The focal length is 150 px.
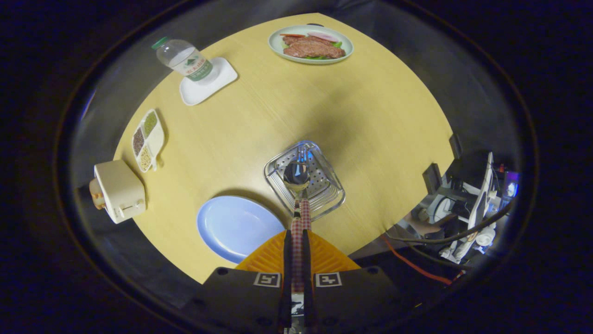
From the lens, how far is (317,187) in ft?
0.918

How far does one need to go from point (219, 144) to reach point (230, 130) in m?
0.038

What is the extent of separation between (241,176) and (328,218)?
0.200 meters

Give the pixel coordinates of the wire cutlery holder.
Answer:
(331, 197)

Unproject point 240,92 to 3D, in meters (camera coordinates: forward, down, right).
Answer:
(0.258, -0.194, -0.124)

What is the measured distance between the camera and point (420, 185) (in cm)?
29.1

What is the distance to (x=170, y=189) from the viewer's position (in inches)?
10.75

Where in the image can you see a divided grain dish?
(148, 139)

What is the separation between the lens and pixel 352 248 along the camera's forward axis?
30.5 centimetres

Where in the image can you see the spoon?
(296, 175)

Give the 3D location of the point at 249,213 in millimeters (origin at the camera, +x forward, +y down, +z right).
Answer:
(282, 91, -101)

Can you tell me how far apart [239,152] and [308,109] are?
16.4 centimetres

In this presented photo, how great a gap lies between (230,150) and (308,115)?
170 mm

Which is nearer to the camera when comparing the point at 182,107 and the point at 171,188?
the point at 182,107

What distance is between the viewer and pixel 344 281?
5.6 centimetres

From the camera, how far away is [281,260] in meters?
0.089

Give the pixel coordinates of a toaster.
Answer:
(118, 190)

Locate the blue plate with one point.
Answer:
(232, 227)

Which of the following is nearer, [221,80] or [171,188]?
[221,80]

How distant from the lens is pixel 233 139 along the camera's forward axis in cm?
27.2

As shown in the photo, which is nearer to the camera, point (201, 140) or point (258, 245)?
point (201, 140)

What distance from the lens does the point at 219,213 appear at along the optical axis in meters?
0.278

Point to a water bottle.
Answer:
(183,58)
